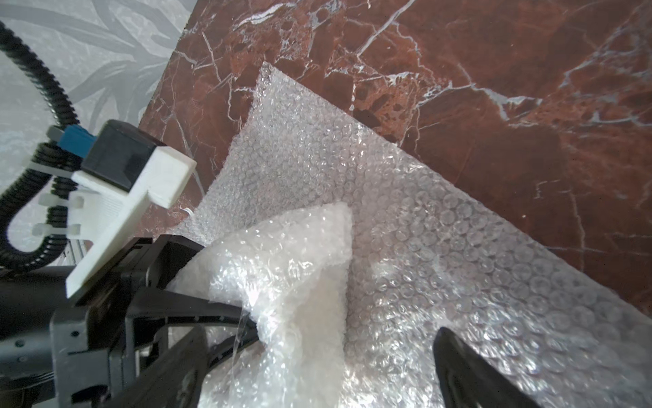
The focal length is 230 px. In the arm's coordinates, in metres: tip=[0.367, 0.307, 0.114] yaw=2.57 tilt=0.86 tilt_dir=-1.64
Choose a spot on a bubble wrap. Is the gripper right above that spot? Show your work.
Bubble wrap: at (447, 267)
Spot straight below the gripper: (382, 306)
Error right in the image: about 0.048 m
Error up in the image: about 0.029 m
Image right, in the arm's axes = (cos(yaw), sin(yaw)) = (cos(2.57), sin(2.57)) = (-0.841, 0.541)
Image up, in the arm's axes = (-sin(yaw), cos(yaw)) = (-0.541, -0.841)
Move = error right * image right + error up * image up = 0.048 * (-0.841, 0.541) + 0.029 * (-0.541, -0.841) = (-0.056, 0.002) m
Goal = tip + move = (0.367, 0.307) + (-0.056, 0.002) = (0.311, 0.309) m
Distance to move = sqrt((-0.056)^2 + 0.002^2) = 0.056 m
Lined up (within 0.02 m)? 0.056 >= 0.02, so no
